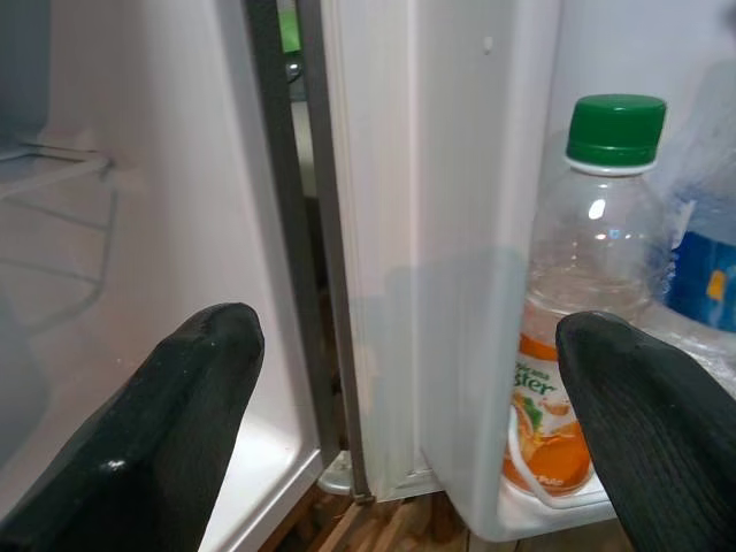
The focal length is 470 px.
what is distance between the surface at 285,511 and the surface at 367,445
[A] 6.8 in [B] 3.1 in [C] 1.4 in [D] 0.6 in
[B]
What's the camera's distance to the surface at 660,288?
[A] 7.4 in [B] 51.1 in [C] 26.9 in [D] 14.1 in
[A]
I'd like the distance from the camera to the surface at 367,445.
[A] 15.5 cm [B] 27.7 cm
[B]
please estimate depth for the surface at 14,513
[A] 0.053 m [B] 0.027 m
[A]
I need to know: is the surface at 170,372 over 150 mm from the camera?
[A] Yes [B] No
[B]
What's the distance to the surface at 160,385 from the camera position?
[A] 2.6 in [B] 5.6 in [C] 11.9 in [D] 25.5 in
[A]
